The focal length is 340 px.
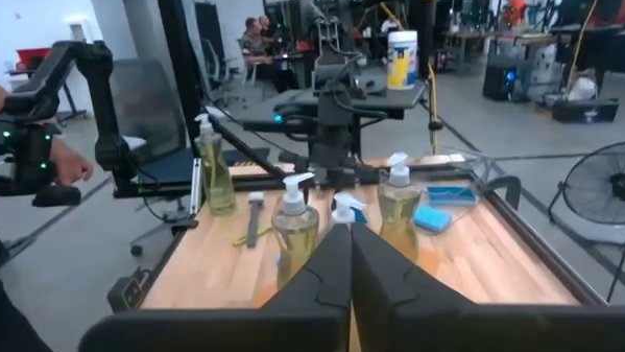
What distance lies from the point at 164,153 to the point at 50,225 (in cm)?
119.7

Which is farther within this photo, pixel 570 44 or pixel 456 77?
pixel 456 77

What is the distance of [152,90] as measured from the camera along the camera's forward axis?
6.766 ft

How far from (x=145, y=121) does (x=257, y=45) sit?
10.826ft

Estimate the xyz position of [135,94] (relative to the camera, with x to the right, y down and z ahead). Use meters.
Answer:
(-1.030, -0.473, 1.971)

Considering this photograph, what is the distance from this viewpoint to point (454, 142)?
351.3cm

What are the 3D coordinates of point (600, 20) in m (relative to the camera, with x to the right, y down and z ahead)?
(3.312, -1.787, 3.821)

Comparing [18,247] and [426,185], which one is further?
[18,247]

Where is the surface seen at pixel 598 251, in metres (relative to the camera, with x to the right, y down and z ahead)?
(1.592, 0.418, 1.835)

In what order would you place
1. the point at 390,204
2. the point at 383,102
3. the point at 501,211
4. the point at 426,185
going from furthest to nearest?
the point at 383,102
the point at 426,185
the point at 501,211
the point at 390,204

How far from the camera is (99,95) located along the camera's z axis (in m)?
0.862

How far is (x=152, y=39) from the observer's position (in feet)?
18.533

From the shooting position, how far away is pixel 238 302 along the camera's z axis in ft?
1.878

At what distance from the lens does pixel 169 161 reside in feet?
6.708

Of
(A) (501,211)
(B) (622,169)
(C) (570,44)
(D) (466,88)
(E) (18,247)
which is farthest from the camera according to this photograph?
(D) (466,88)

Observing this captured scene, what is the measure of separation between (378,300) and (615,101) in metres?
4.945

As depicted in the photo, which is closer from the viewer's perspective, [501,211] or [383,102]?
[501,211]

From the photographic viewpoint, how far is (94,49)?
2.656 feet

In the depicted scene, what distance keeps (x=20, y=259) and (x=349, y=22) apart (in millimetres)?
2421

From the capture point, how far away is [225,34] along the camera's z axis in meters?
5.803

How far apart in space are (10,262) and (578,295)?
282.7 centimetres

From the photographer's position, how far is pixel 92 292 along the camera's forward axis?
1800 mm

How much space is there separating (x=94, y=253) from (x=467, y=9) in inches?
241.61
